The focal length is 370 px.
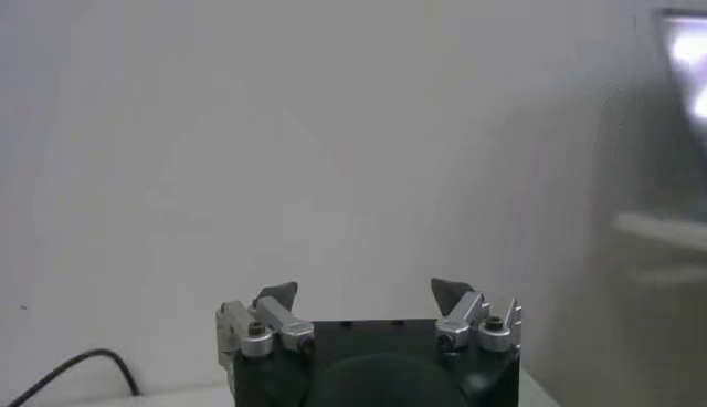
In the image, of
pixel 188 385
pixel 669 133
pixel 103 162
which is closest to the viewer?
pixel 103 162

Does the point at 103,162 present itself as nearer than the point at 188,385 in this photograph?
Yes

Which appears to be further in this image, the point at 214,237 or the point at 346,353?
the point at 214,237

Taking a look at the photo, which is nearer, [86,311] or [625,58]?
[86,311]

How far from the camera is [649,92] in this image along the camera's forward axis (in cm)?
50.8

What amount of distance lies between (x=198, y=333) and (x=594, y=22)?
0.659 m

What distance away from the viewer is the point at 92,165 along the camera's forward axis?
1.357 feet

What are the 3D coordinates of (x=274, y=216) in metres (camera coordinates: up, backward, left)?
(-0.007, -0.453, 0.101)

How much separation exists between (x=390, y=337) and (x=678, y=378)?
689 millimetres

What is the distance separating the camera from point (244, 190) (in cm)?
44.3

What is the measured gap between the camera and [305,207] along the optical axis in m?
0.457

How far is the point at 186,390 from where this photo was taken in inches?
18.46

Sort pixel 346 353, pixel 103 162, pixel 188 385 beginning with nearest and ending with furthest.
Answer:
pixel 346 353 → pixel 103 162 → pixel 188 385

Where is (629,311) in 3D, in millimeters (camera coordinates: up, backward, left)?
(-154, -549, -416)

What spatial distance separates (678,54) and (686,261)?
244mm

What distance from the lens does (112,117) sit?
0.408 m

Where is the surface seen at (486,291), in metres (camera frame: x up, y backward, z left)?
(-0.114, -0.513, -0.184)

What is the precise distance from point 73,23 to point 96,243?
24.3 cm

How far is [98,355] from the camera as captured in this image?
437 millimetres

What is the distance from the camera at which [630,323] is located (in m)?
0.552

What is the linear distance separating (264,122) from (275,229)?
131 mm

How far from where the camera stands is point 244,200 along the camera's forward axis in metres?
0.445

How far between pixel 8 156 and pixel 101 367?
26.9 cm
